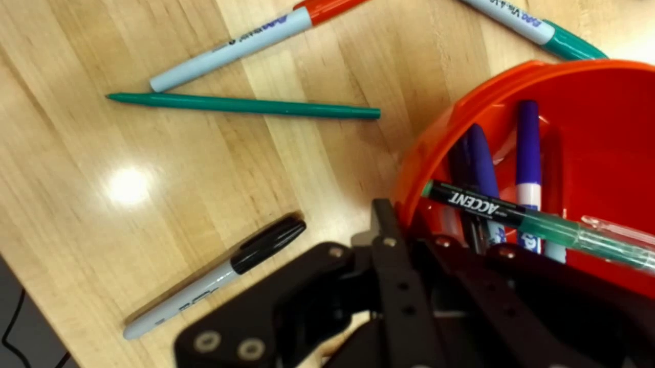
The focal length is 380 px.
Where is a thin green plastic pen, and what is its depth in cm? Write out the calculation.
Pixel: (157, 100)
Edges: (106, 96), (379, 115)
Size in the image = √((379 − 106)² + (115 − 96)²) = 274 px
Physical size ≈ 14.9 cm
Depth = focal length × physical size ÷ size in the image = 380 × 14.9 ÷ 274 = 20.7 cm
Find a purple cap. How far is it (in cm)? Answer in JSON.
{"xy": [528, 150], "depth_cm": 17.3}
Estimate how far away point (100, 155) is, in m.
0.213
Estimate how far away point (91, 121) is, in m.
0.208
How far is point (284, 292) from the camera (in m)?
0.099
